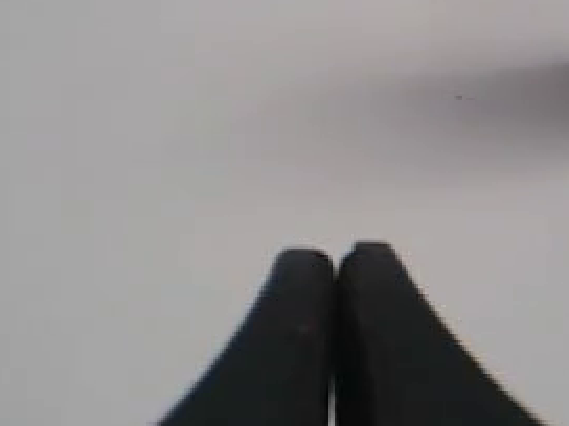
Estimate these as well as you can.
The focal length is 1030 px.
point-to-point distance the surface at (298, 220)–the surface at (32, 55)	184 mm
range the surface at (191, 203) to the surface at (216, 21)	140 mm
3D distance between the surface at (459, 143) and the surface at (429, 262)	71 mm
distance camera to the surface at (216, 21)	512 mm
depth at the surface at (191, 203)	407 mm
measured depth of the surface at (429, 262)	373 mm
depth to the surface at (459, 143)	423 mm
